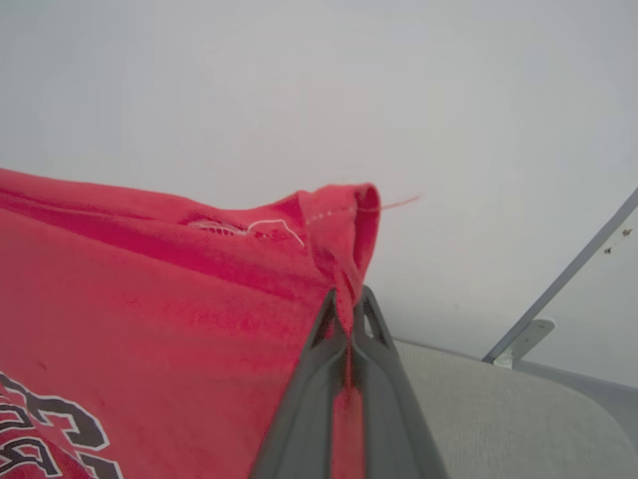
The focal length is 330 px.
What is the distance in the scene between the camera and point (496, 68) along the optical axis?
0.283 metres

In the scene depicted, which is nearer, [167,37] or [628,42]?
[628,42]

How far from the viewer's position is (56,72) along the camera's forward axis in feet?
1.262

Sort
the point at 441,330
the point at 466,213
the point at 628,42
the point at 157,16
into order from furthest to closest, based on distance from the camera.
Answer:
the point at 441,330
the point at 466,213
the point at 157,16
the point at 628,42

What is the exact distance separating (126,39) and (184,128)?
0.335 ft

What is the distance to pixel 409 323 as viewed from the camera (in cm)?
60.7

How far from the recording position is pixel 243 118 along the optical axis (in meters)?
0.378

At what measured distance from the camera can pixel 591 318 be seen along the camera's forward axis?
1.799 feet

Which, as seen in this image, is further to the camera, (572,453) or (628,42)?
(572,453)

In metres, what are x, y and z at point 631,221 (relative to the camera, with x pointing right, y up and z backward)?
(0.422, 0.024, -0.404)

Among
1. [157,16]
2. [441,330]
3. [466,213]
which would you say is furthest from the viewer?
[441,330]

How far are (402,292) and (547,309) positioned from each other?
0.809 feet

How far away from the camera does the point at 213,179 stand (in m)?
0.453

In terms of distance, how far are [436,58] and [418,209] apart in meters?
0.184

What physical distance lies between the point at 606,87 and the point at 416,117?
0.563ft

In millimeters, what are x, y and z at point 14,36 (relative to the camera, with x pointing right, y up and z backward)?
(-335, 223, -363)

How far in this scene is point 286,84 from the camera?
0.338 m

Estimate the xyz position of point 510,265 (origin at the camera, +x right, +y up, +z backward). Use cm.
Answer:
(27.9, -3.8, -45.8)

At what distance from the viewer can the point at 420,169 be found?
1.234 feet

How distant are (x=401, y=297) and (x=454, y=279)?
96 mm

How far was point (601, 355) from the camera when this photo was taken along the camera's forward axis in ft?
2.020

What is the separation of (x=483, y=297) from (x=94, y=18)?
24.28 inches

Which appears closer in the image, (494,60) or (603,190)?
(494,60)
